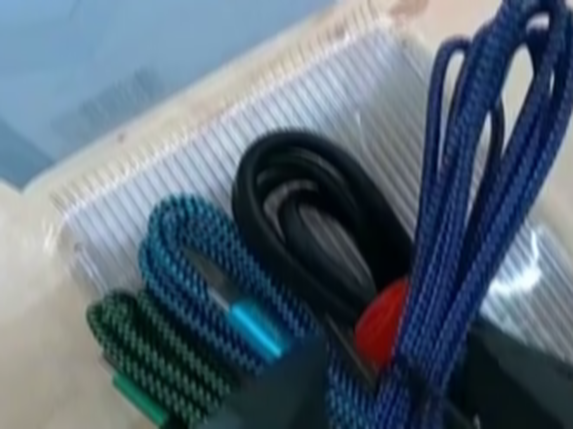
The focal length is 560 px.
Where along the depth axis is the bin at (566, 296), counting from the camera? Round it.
About 0.16 metres
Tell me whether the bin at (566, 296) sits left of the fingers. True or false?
False
